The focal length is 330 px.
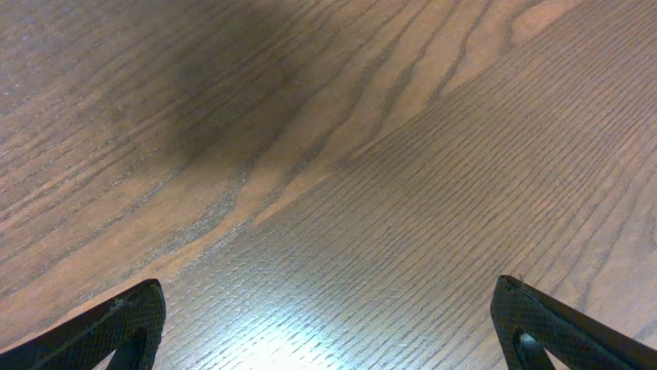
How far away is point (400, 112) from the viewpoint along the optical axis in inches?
8.67

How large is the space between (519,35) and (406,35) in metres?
0.09

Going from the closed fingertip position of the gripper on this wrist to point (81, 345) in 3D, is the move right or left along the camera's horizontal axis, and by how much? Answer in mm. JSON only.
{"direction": "left", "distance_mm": 49}

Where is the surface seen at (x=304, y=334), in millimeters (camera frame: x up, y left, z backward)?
(-92, 13, -202)

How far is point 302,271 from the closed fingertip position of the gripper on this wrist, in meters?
0.11

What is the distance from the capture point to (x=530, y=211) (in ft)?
0.75

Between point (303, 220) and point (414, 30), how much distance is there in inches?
5.83

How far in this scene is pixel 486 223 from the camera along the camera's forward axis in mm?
223

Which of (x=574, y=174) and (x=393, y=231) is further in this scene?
(x=574, y=174)

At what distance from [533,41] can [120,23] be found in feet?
0.91

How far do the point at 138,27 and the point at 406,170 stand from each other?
0.19 meters

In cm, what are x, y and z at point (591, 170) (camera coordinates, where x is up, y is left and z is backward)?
(1.0, -19.1, -23.7)

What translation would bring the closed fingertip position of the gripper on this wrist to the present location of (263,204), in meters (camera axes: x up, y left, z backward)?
(0.022, 0.038, -0.109)

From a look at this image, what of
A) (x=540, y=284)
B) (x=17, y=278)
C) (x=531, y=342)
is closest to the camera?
(x=531, y=342)

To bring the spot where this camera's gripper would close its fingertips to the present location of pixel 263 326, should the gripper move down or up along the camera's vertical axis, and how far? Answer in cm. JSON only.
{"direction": "down", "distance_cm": 5.1}

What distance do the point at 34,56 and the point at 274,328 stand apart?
21.3 cm

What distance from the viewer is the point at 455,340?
8.46 inches

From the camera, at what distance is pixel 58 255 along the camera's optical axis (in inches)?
7.35

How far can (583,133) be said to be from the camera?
238 millimetres

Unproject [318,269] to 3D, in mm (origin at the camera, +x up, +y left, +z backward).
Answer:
(-53, 4, -206)

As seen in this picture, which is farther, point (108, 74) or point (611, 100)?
point (611, 100)

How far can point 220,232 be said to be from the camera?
200 millimetres

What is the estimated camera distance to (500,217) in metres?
0.23

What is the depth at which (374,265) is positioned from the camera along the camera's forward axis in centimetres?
21.1

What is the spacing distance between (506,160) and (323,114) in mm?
130

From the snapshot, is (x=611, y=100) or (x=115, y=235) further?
(x=611, y=100)

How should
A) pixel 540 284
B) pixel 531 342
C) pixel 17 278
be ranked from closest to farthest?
pixel 531 342, pixel 17 278, pixel 540 284
